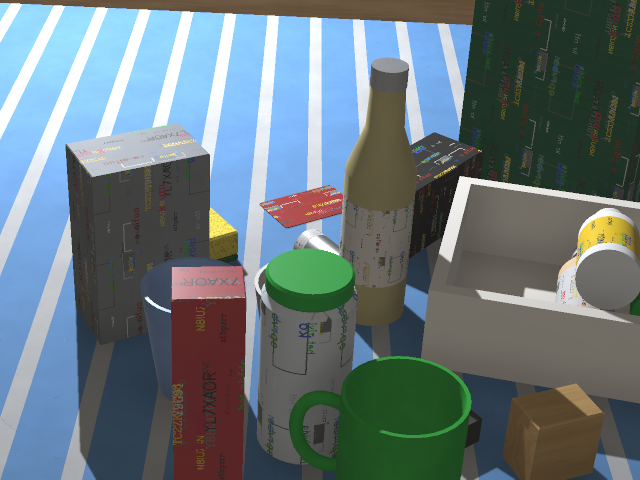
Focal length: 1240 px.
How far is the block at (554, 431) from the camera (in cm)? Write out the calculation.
Actual span ≈ 6.6 cm
Edges: (508, 424), (598, 439)
Apparent span = √((598 - 508)² + (439 - 424)²) = 91 px
Depth = focal length · actual span / apparent span = 1240 · 6.6 / 91 = 89.9 cm
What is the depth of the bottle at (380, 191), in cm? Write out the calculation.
Actual span ≈ 5.8 cm
Edges: (344, 189), (414, 194)
Apparent span = √((414 - 344)² + (194 - 189)²) = 70 px
Depth = focal length · actual span / apparent span = 1240 · 5.8 / 70 = 102.7 cm
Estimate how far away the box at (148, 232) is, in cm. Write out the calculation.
Actual span ≈ 11.5 cm
Edges: (71, 238), (209, 229)
Apparent span = √((209 - 71)² + (238 - 229)²) = 138 px
Depth = focal length · actual span / apparent span = 1240 · 11.5 / 138 = 103.3 cm
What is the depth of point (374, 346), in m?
1.051
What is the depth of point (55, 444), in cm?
92.6
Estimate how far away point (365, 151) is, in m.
1.005
